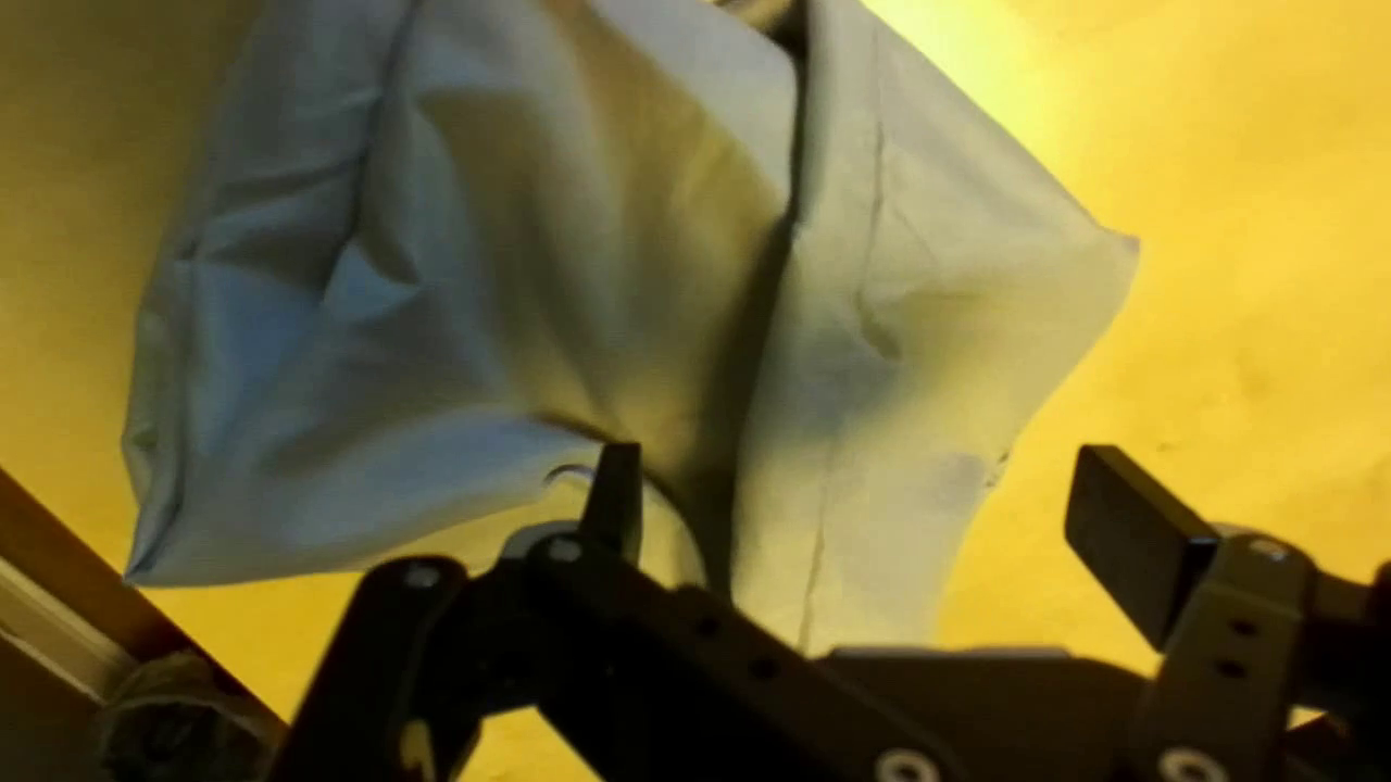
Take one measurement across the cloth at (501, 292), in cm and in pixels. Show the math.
Actual size ~ 24.4 cm
Endpoints: (159, 259), (1085, 349)
Size in the image = sqrt((1085 - 159)**2 + (349 - 259)**2) = 930 px
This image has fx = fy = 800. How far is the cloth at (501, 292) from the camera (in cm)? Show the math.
Distance = focal length * actual size / size in the image = 800 * 24.4 / 930 = 21.0 cm
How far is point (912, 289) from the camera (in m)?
0.205
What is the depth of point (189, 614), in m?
0.291
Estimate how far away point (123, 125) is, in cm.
22.5
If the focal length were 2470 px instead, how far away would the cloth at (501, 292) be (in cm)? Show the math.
Distance = focal length * actual size / size in the image = 2470 * 24.4 / 930 = 64.8 cm
